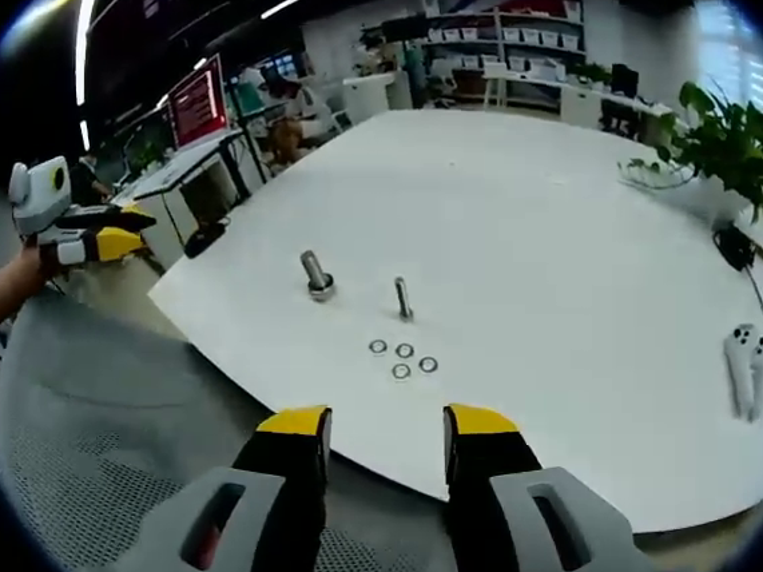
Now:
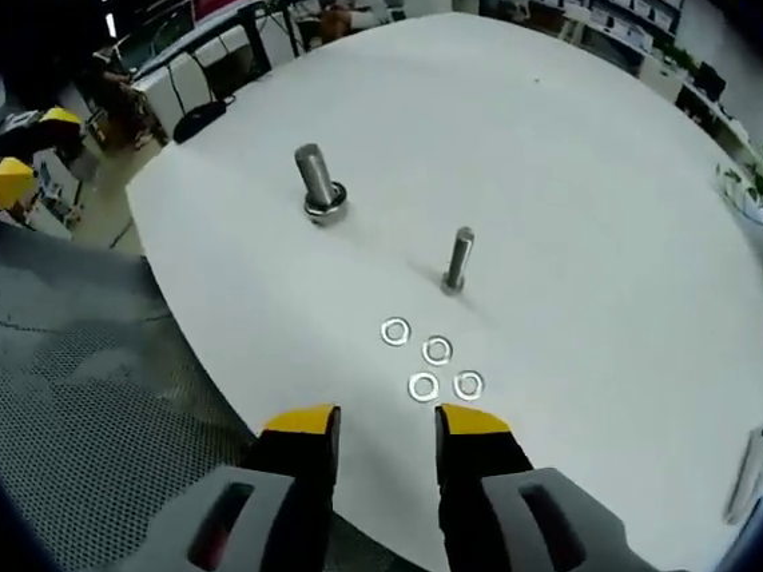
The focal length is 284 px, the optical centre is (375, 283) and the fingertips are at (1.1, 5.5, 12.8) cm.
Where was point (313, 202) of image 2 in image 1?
[314, 286]
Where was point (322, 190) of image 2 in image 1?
[319, 278]
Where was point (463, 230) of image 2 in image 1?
[397, 277]
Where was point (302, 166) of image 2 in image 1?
[305, 264]
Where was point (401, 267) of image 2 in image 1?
[375, 314]
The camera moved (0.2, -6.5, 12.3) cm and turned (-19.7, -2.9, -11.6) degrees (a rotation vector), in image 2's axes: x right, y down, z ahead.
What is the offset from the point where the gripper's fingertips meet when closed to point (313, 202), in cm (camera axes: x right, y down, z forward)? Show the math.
Same point in image 1: (314, 286)
Lens distortion: too large to triangulate
Depth by eye ≈ 21.3 cm
Right of the camera ≈ -4.9 cm
Down from the camera ≈ -6.4 cm
From the fingertips = (right, down, depth) - fingertips = (-4.9, -6.4, 21.3) - (1.1, 5.5, 12.8) = (-6.0, -11.9, 8.5) cm
Would closing now pinch that exact spot? no
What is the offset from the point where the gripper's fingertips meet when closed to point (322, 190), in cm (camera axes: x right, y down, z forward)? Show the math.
Same point in image 1: (319, 278)
Lens distortion: too large to triangulate
Depth by eye ≈ 20.2 cm
Right of the camera ≈ -3.9 cm
Down from the camera ≈ -7.0 cm
From the fingertips = (right, down, depth) - fingertips = (-3.9, -7.0, 20.2) - (1.1, 5.5, 12.8) = (-5.0, -12.5, 7.4) cm
Would closing now pinch that exact spot? no
